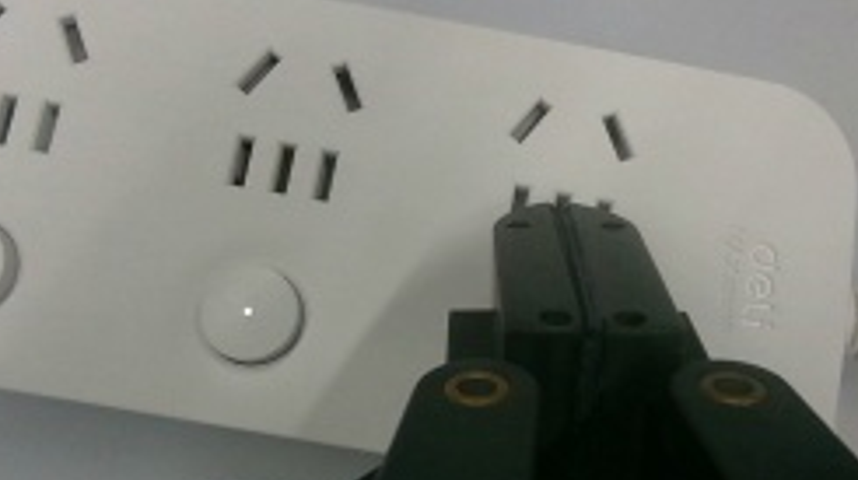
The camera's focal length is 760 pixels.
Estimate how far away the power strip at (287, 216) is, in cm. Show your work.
True size ≈ 6.7 cm
Edges: (252, 430), (324, 1)
Apparent size = √((324 - 252)² + (430 - 1)²) = 435 px
Depth = focal length × true size / apparent size = 760 × 6.7 / 435 = 11.7 cm
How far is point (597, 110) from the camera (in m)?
0.120
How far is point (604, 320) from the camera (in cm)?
8.3
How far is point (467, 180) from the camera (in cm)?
11.7
